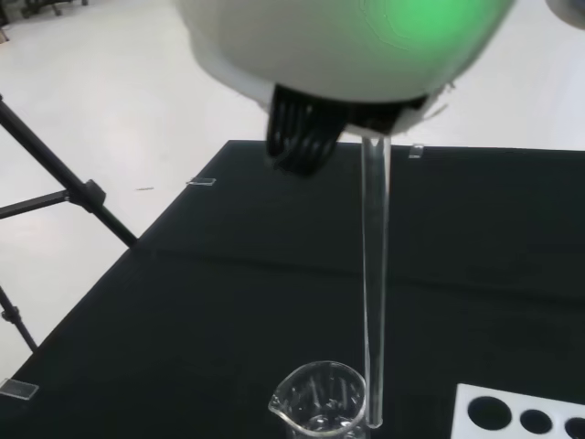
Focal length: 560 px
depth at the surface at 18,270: 1.9 metres.
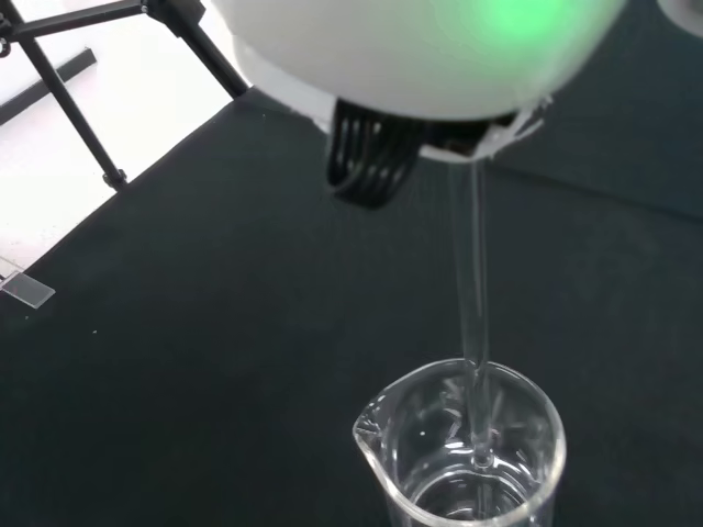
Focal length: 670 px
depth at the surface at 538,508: 0.2 metres.
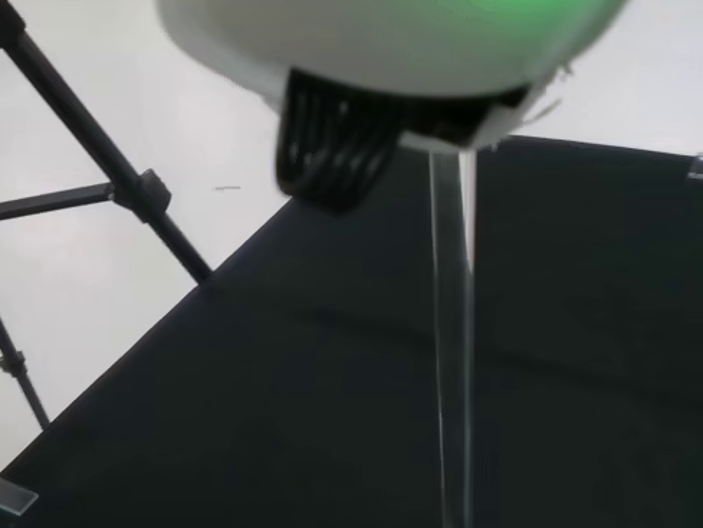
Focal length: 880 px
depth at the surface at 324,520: 0.5 metres.
